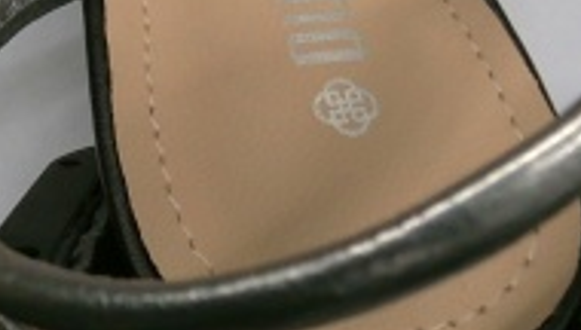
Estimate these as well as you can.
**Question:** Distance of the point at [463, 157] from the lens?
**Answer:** It's about 70 mm away.

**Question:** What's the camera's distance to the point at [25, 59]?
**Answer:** Approximately 133 mm.

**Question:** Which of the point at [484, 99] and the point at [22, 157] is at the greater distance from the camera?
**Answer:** Probably the point at [22, 157].

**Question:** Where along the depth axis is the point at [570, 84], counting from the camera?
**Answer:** That's 148 mm.

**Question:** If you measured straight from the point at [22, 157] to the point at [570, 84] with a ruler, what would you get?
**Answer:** Somewhere around 115 mm.

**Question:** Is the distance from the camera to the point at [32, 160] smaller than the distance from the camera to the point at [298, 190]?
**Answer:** no

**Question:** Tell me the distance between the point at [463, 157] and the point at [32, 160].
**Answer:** Best guess: 85 mm.

